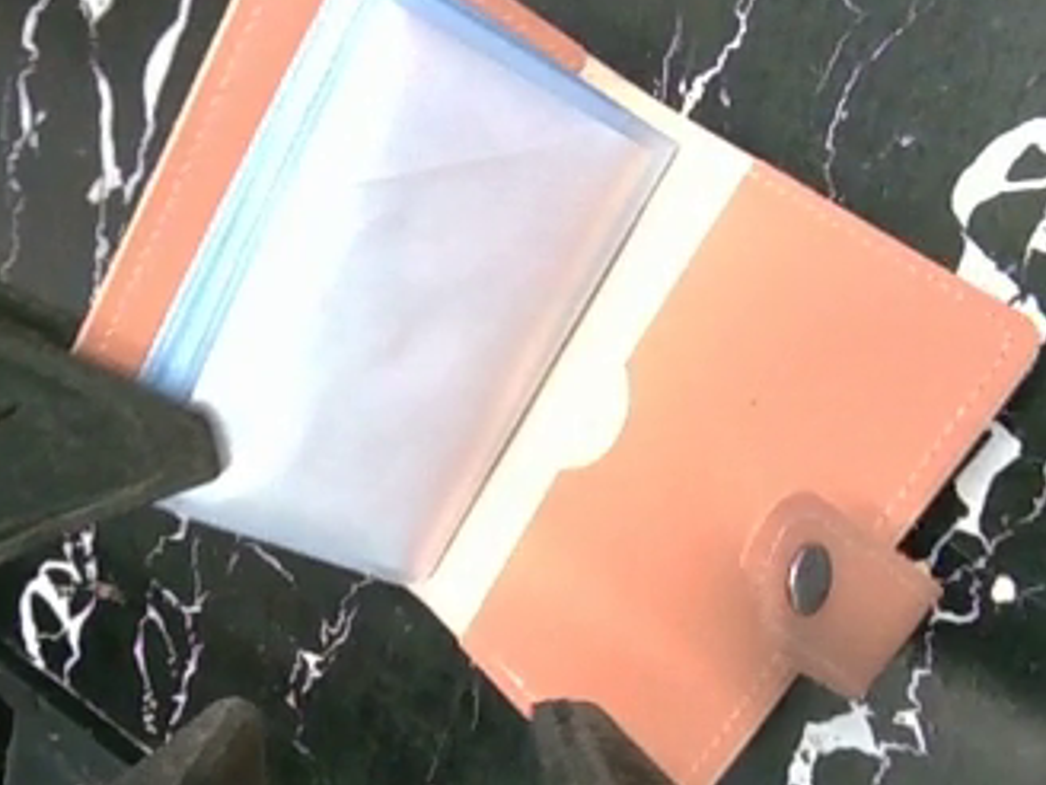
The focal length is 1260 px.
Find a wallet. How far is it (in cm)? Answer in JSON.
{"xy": [534, 358], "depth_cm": 22.9}
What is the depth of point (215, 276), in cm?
20.3
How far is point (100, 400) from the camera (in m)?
0.202
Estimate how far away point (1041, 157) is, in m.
0.193
